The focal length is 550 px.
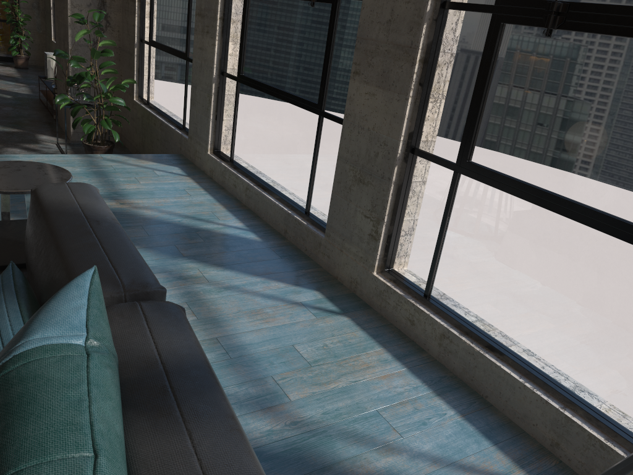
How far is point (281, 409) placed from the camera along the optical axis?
1.97m

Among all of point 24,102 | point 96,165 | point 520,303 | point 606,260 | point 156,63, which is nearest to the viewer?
point 606,260

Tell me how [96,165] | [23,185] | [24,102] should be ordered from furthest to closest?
[24,102]
[96,165]
[23,185]

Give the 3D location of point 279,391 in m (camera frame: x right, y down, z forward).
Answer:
(-0.14, 0.58, 2.06)

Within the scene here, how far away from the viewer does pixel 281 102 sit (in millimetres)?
3520

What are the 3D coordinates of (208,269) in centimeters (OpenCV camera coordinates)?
(-57, 17, 290)

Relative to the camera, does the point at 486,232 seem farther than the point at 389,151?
No

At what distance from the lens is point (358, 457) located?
180cm

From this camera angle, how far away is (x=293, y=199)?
350 cm

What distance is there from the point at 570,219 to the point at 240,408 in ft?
4.35

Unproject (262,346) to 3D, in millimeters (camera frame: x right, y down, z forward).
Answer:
(-229, 461, 2317)

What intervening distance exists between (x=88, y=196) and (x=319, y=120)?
5.53 feet

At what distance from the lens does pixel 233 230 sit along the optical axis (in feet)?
11.4

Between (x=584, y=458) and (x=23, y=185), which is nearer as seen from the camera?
(x=584, y=458)

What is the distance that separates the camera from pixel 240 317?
8.22ft

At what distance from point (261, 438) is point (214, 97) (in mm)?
3114

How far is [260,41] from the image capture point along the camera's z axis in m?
3.69

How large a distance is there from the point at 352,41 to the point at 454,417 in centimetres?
189

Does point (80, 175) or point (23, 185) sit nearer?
point (23, 185)

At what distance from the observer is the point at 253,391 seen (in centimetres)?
203

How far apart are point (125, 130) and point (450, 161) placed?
17.0 feet

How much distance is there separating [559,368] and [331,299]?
115cm

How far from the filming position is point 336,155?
10.0ft
